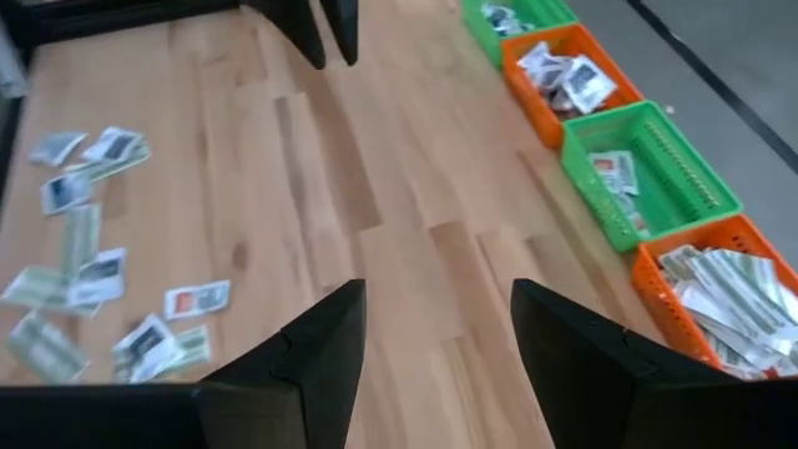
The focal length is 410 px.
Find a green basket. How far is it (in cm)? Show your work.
Position in the image: (686, 198)
Edges: (590, 206), (688, 144)
Size in pixels = √((688 - 590)² + (206 - 144)²) = 116 px
True size ≈ 11.8 cm
Distance from the camera = focal length × true size / size in pixels = 410 × 11.8 / 116 = 41.7 cm
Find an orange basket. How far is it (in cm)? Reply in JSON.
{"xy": [571, 41], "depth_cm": 52.2}
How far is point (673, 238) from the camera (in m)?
0.368
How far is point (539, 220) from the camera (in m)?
0.436
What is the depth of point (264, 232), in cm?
43.2
